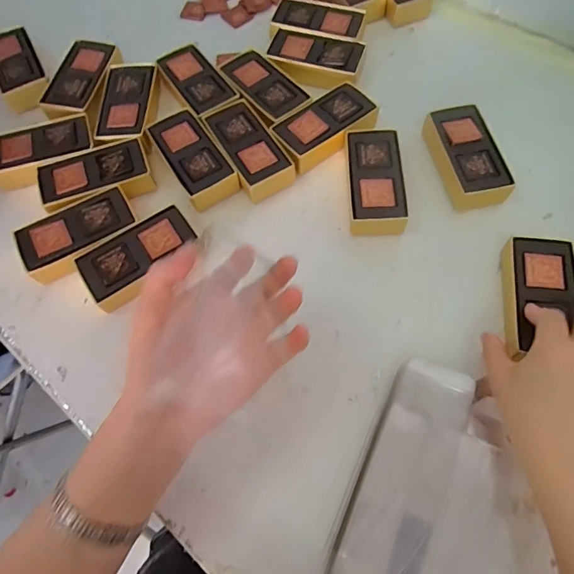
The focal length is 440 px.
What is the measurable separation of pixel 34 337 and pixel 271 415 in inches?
9.66

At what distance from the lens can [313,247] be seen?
1.476ft

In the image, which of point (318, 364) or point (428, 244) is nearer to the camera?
point (318, 364)

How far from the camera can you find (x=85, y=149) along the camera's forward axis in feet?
1.577

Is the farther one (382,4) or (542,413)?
(382,4)

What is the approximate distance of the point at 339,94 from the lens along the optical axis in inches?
19.56

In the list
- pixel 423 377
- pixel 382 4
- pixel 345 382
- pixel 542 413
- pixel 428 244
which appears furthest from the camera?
pixel 382 4

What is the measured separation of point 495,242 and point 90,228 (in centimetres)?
40.3

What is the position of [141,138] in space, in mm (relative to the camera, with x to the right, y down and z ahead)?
(-162, -164, 485)

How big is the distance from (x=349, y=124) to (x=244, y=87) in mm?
132

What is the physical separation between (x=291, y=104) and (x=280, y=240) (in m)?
0.163

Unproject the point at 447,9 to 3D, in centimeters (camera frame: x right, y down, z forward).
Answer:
(21.4, -37.1, 58.5)

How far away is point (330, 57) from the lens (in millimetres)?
522

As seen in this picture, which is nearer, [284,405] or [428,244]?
[284,405]

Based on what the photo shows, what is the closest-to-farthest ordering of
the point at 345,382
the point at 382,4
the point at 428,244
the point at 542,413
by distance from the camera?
the point at 542,413
the point at 345,382
the point at 428,244
the point at 382,4

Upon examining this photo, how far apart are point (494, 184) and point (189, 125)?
329mm

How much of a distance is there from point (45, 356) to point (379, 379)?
316 millimetres

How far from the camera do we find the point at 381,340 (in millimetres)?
408

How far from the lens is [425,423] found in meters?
0.351

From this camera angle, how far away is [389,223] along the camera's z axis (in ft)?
1.473

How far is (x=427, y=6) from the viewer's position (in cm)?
56.8

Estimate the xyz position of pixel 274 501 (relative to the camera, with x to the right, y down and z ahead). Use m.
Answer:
(-0.010, 0.175, 0.358)

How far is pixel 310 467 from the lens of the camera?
367mm
